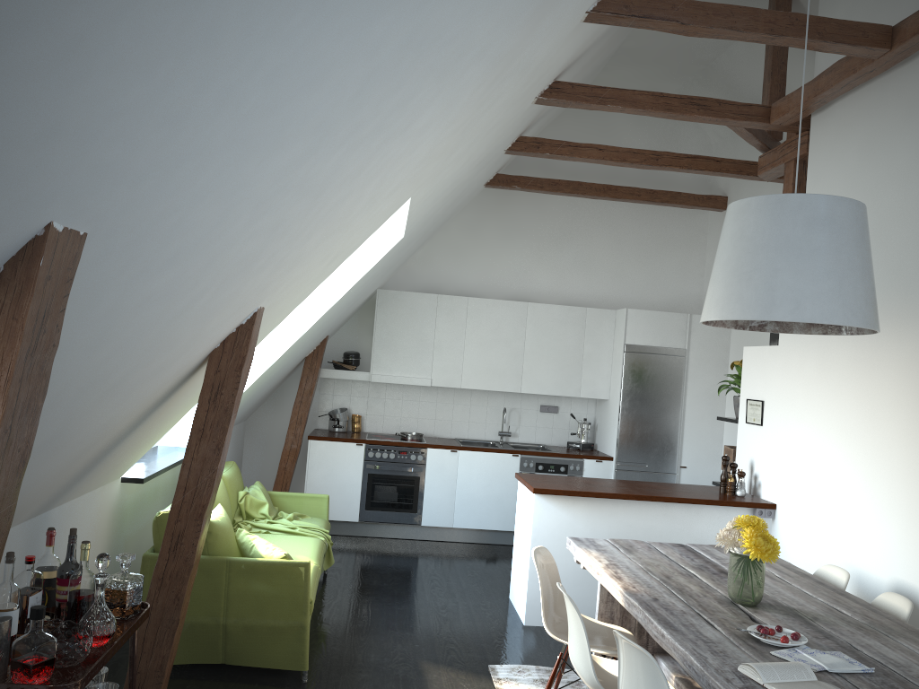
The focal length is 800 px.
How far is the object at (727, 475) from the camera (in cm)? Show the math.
Edges: (727, 454), (723, 493)
Actual size ≈ 28.4 cm
Apparent size = √((727 - 723)² + (493 - 454)²) = 39 px
Distance = focal length × actual size / apparent size = 800 × 28.4 / 39 = 582.6 cm
